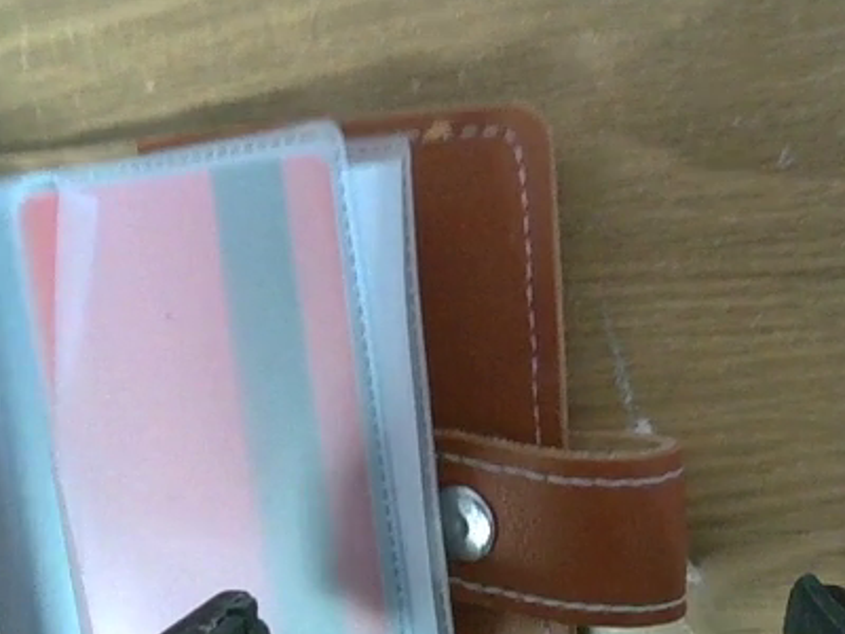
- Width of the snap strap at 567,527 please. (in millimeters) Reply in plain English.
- The snap strap at 567,527: about 29 mm.
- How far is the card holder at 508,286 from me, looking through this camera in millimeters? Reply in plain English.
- I'd say 100 mm.
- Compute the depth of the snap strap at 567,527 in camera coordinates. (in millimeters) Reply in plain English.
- Maybe 98 mm.
